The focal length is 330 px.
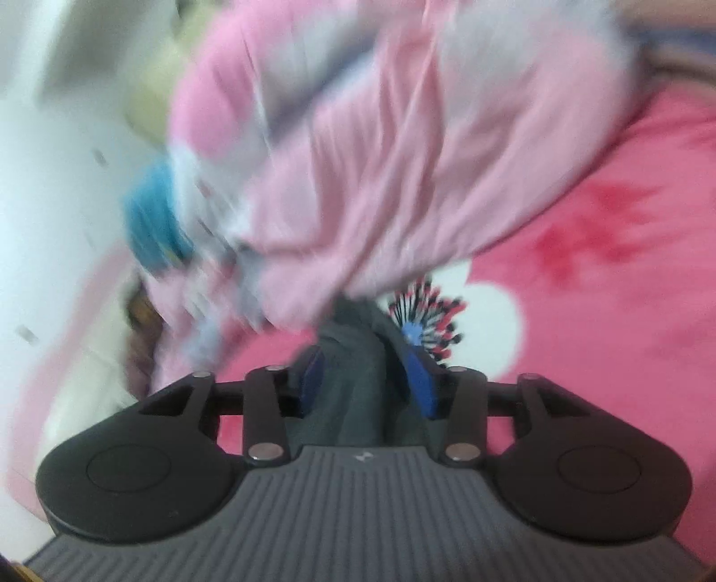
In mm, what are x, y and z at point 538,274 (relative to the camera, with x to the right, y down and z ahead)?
(137, -6, 243)

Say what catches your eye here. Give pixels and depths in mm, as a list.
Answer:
- pale pink duvet (381,157): 358 mm

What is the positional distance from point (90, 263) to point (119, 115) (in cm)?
123.1

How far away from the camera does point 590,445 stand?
0.051 metres

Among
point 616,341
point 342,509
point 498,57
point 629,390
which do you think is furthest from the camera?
point 498,57

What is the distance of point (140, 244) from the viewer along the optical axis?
0.734 m

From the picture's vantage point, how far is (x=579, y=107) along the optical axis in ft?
0.753

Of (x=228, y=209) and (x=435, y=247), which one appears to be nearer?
(x=435, y=247)

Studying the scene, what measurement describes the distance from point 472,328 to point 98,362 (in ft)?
4.601

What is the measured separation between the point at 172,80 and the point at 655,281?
222.7 centimetres

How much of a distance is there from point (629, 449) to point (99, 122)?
8.438 ft

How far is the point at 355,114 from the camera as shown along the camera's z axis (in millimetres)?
357

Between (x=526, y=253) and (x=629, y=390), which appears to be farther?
(x=526, y=253)

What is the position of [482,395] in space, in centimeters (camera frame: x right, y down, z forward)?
(3.1, 3.0, 8.2)

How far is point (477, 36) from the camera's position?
26.2cm

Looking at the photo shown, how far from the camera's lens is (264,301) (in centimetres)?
55.8

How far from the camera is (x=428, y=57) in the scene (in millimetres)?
284

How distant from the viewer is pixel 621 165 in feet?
0.703
